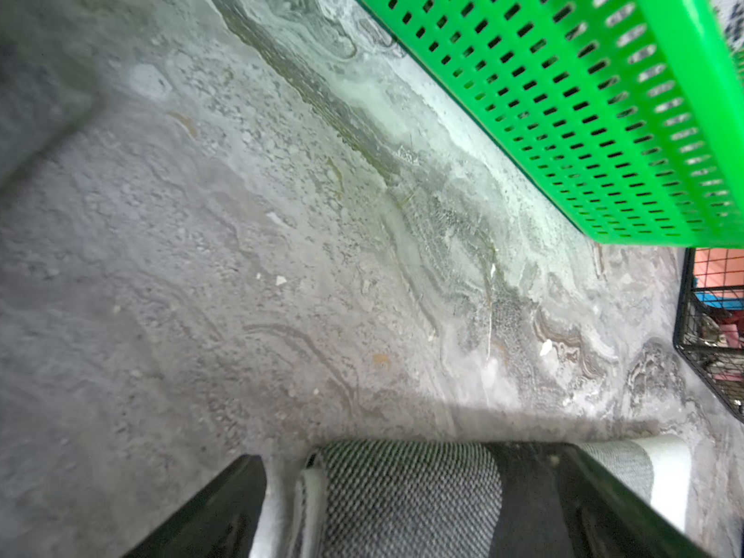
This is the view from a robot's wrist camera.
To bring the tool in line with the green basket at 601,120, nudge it right.
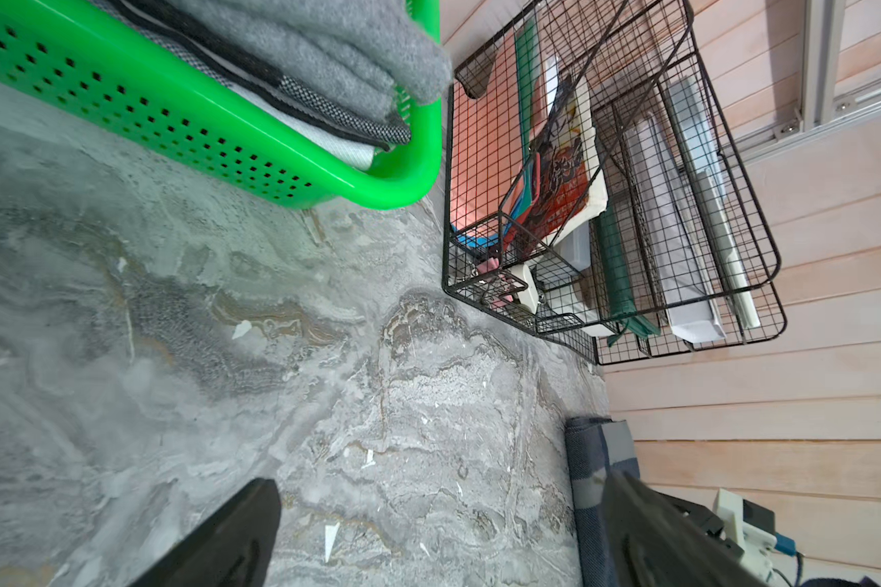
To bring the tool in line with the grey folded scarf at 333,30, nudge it left.
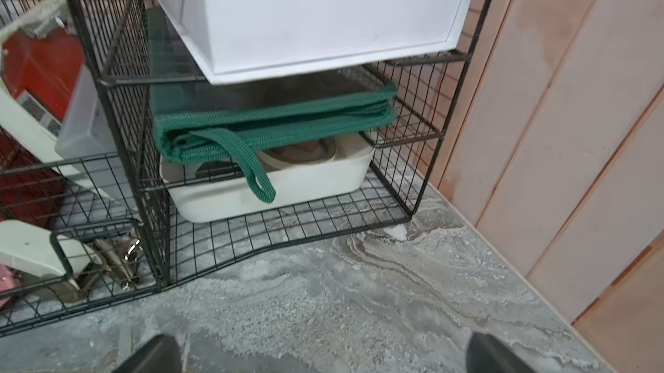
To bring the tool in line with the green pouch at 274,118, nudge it left.
